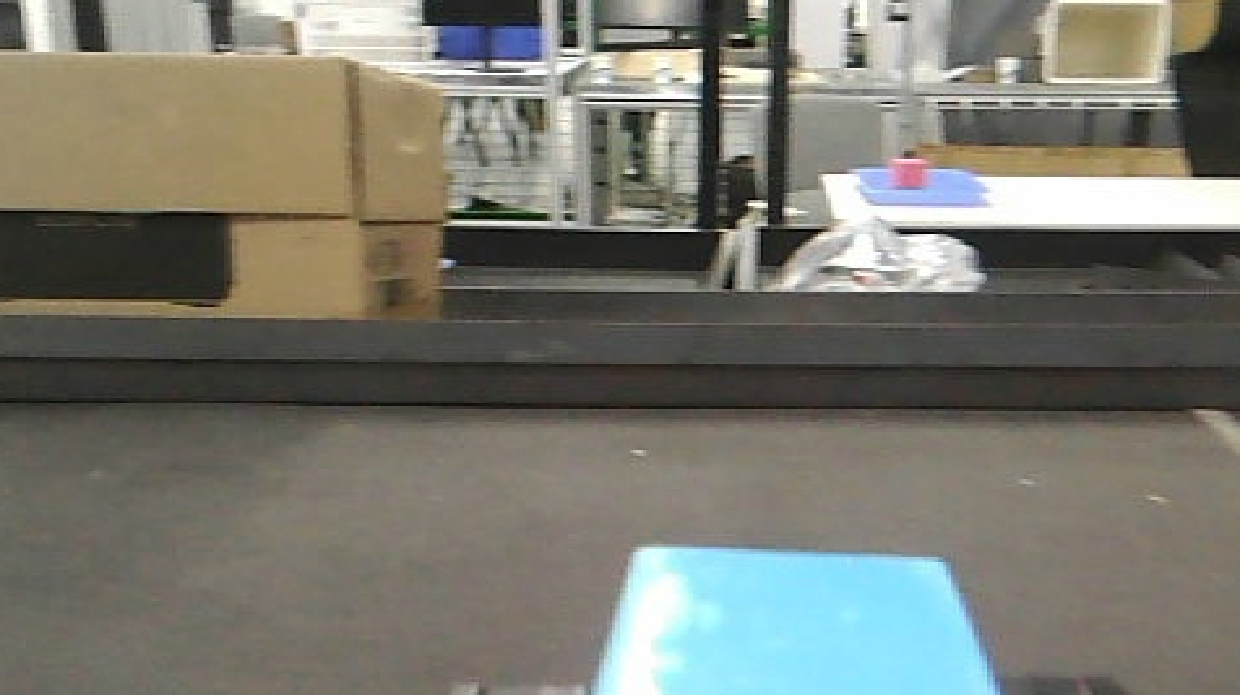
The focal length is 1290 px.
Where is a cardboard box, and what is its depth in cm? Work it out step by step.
Location: (79, 131)
Edge pixels: (193, 211), (196, 55)
Size in pixels = sqrt((196 - 193)**2 + (211 - 55)**2) = 156 px
Actual size ~ 12.7 cm
Depth = focal length * actual size / size in pixels = 1290 * 12.7 / 156 = 105.0 cm
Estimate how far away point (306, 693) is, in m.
0.685
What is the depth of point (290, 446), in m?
1.033
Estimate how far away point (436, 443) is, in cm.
103.8
